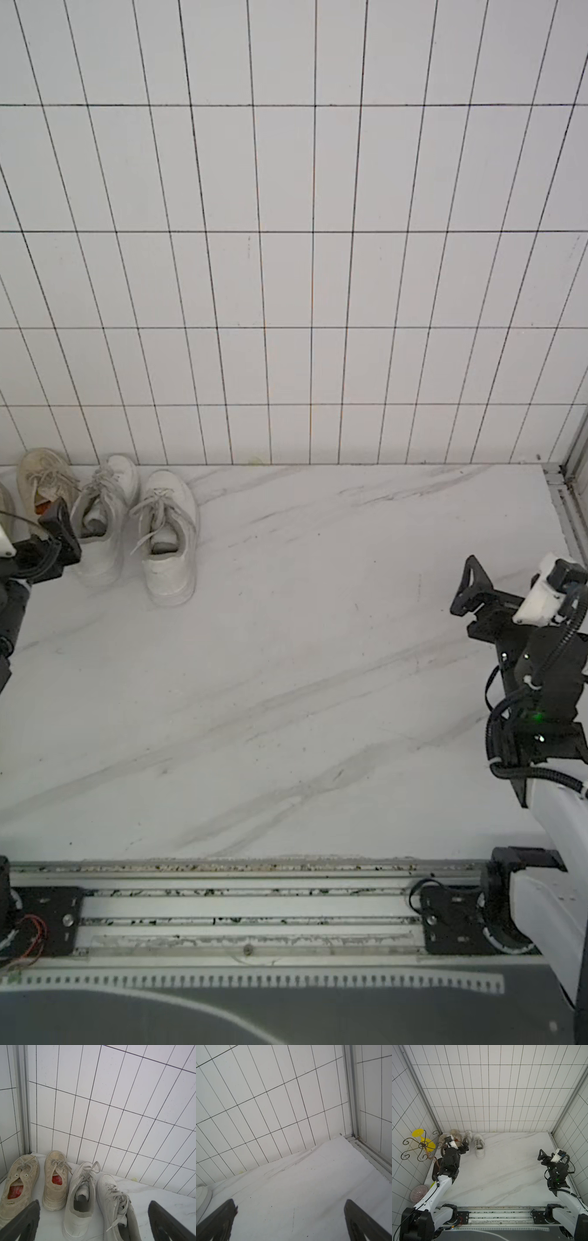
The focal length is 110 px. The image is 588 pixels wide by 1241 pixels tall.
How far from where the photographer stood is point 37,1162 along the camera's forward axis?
384 millimetres

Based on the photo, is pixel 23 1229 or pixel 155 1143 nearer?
pixel 23 1229

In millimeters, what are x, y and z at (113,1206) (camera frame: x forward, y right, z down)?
(281, 39, 149)

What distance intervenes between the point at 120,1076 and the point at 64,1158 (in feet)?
1.207

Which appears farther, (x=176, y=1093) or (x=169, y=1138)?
(x=169, y=1138)

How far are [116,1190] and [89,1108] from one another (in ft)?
0.965

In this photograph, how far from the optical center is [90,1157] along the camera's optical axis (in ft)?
1.789

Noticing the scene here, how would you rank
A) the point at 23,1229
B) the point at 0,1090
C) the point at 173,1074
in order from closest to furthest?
the point at 23,1229, the point at 0,1090, the point at 173,1074

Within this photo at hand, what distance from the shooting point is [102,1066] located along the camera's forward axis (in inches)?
14.67

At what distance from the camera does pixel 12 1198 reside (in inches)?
10.25

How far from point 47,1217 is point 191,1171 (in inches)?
25.14

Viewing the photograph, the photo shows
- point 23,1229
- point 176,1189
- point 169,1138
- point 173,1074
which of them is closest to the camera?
point 23,1229

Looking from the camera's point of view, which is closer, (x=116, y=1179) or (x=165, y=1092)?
(x=165, y=1092)

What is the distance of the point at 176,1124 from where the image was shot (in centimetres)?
45.7

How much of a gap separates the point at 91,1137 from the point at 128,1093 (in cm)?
21.9

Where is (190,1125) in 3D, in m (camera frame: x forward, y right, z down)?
(0.456, 0.354, -0.065)

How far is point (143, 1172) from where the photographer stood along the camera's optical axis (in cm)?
57.1

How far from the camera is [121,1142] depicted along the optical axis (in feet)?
1.647

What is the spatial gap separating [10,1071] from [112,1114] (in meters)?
0.382

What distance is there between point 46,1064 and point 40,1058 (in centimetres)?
2.7

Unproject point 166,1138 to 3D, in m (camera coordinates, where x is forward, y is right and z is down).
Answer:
(0.486, 0.283, -0.017)

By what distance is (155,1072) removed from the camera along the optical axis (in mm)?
381

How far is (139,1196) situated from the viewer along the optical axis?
485 mm
